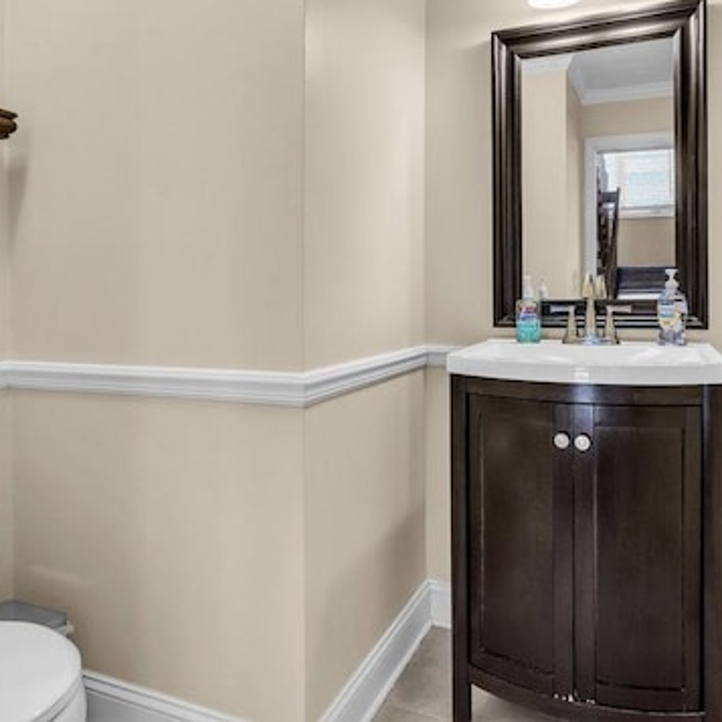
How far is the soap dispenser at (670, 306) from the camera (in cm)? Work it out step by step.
Edges: (672, 268), (672, 344)
True size ~ 22.7 cm
Apparent size = 344 - 268 = 76 px
Focal length ~ 580 px
Depth = focal length * true size / apparent size = 580 * 22.7 / 76 = 173.2 cm
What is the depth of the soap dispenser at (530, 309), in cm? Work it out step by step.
Edges: (528, 275), (528, 343)
True size ~ 21.6 cm
Apparent size = 343 - 275 = 68 px
Depth = focal length * true size / apparent size = 580 * 21.6 / 68 = 184.2 cm
